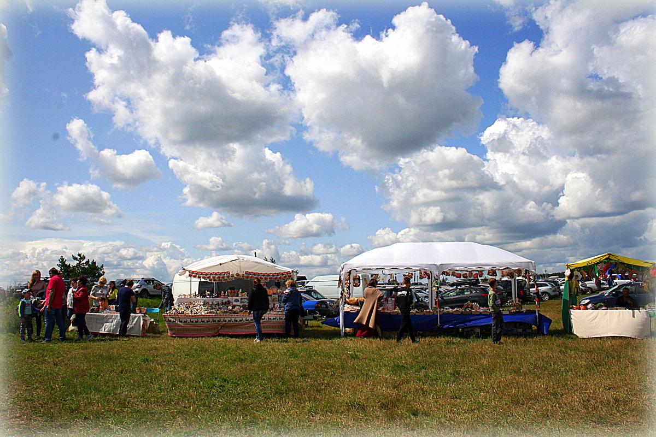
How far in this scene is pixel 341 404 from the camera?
19.0 feet

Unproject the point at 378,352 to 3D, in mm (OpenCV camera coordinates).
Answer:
(1029, 2732, 9727)

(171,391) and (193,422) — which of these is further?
(171,391)

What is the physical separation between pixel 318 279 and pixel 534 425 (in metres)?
22.0

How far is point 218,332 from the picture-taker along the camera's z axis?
499 inches

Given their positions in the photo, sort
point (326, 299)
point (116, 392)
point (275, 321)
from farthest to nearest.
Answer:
point (326, 299)
point (275, 321)
point (116, 392)

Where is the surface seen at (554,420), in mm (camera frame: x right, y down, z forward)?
(2440, 2180, 5156)

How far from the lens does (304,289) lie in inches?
957

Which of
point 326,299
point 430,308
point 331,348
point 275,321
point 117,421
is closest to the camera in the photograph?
point 117,421

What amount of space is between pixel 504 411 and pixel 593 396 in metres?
1.49

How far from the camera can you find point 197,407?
5703mm

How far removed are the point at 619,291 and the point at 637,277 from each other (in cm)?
154

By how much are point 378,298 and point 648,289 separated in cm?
1098

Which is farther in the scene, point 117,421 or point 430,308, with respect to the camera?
point 430,308

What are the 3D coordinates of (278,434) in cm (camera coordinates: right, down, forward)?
(-49, 215, 476)

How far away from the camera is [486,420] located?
5.15m

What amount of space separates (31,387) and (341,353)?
529 centimetres

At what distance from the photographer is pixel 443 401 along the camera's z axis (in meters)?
5.93

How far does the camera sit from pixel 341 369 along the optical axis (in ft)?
26.0

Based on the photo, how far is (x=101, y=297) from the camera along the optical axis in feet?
47.5

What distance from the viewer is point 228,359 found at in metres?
8.78

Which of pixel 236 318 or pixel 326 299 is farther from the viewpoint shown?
pixel 326 299

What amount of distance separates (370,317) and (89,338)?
7114mm
